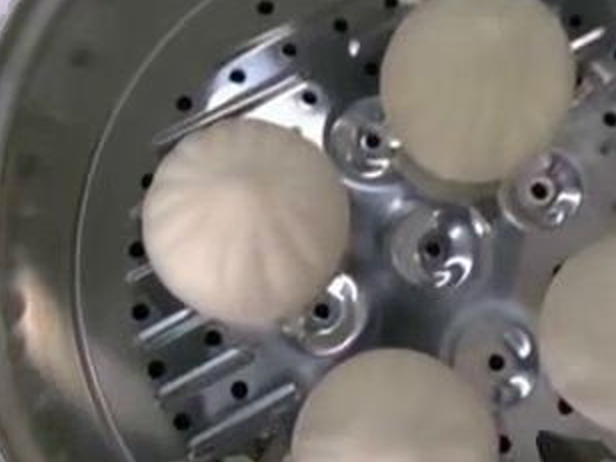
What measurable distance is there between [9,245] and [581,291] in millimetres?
187

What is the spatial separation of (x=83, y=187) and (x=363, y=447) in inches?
5.72

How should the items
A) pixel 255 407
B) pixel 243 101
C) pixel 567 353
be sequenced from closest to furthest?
pixel 567 353, pixel 255 407, pixel 243 101

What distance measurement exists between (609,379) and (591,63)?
13.5 cm

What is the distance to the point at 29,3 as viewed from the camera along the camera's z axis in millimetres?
218

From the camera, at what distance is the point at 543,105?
0.234 meters

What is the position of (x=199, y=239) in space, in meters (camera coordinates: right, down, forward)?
(-0.036, 0.003, 0.229)

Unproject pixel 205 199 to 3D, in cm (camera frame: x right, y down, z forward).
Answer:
(-3.4, -1.0, 23.0)

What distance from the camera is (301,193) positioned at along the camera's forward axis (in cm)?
23.2

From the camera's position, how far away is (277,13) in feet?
0.951

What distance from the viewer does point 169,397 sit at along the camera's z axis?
25.4cm

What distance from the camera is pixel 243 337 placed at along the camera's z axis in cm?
25.8

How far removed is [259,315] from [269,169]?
5.1 cm

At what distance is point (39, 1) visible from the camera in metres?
0.219

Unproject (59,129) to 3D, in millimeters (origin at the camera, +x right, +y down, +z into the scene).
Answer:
(-86, -35, 246)

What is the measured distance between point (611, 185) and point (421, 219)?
0.080 meters

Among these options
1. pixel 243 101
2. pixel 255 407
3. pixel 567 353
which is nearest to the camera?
pixel 567 353

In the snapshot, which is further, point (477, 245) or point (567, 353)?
point (477, 245)

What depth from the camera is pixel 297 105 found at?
0.917 feet

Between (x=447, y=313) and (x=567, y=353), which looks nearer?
(x=567, y=353)

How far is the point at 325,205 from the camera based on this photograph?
0.775ft

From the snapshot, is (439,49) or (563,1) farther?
(563,1)

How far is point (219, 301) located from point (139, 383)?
51mm
